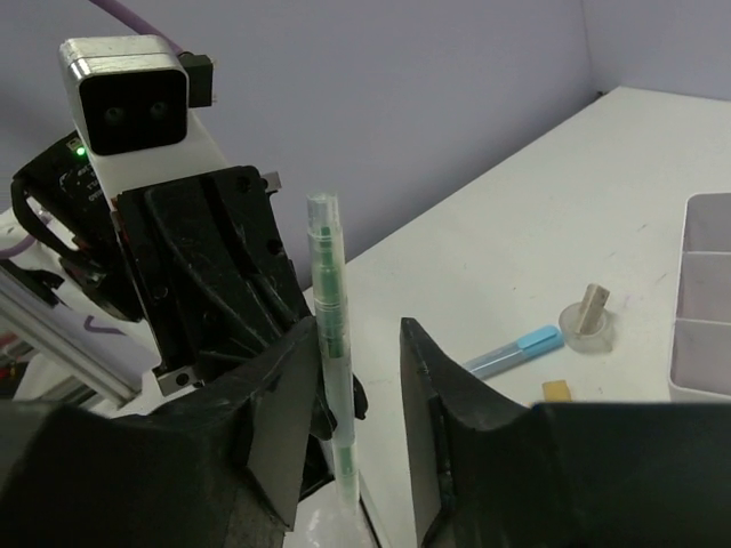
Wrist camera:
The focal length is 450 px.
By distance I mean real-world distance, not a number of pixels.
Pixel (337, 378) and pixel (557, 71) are 84.2 centimeters apart.
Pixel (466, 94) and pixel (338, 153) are 24.6 centimeters apart.
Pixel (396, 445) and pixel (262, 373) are 41.0 centimeters apart.
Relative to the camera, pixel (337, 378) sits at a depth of 15.2 centimeters.
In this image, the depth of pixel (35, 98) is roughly 54.8 centimeters.
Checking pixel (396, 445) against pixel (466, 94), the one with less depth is pixel (396, 445).
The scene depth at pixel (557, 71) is 80.9 centimeters.
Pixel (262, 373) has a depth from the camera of 9.4 centimeters.
